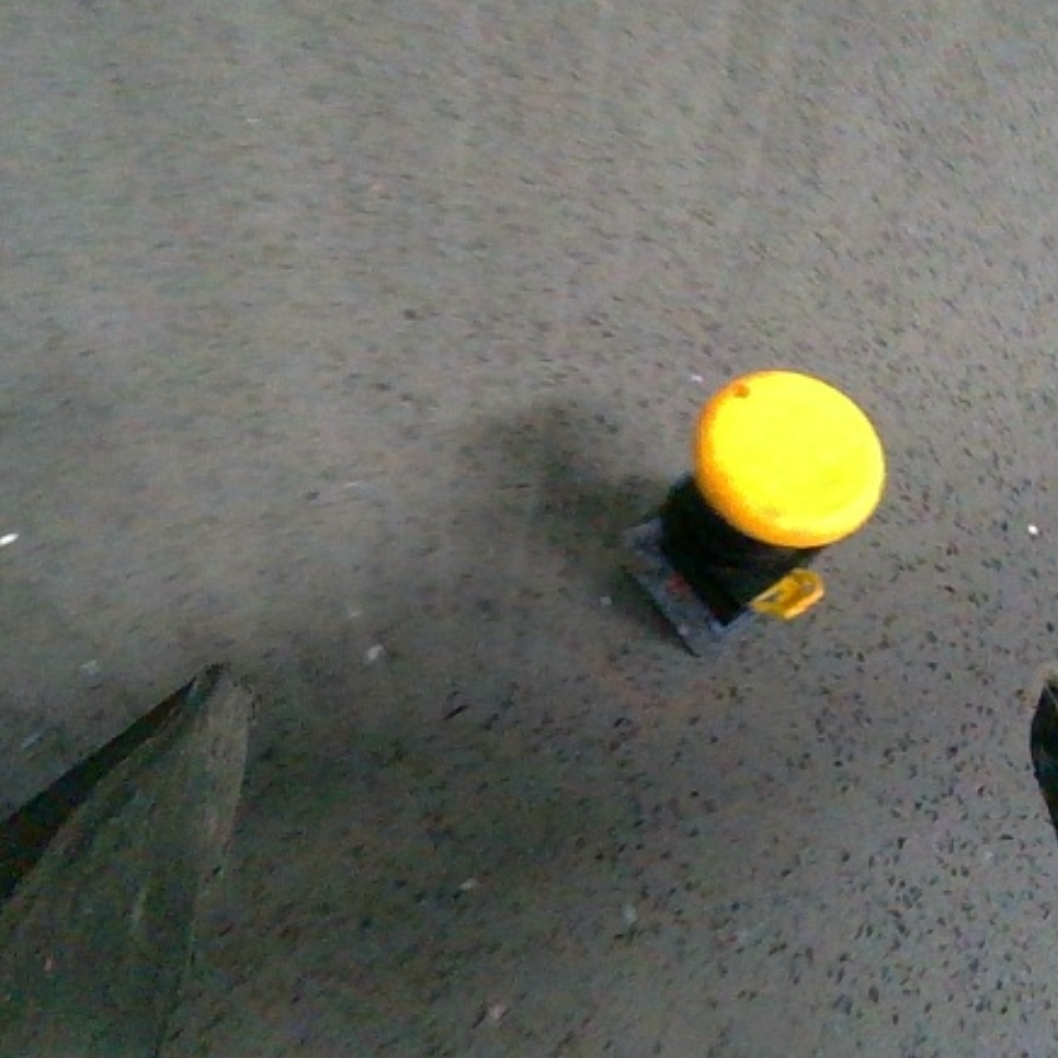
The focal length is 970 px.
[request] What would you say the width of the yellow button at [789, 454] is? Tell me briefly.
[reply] About 1.4 inches.
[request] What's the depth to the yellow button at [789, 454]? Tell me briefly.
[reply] 6.9 inches or so.
